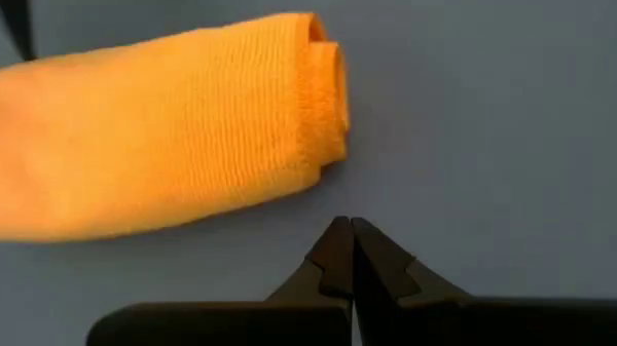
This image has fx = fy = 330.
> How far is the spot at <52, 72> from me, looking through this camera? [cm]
Roughly 13.6 cm.
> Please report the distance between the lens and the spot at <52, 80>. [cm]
Roughly 13.5 cm.
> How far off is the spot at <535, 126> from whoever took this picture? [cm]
Estimated at 13.0 cm.
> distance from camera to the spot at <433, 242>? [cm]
That's 12.7 cm.
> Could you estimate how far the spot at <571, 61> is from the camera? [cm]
13.4 cm or so.
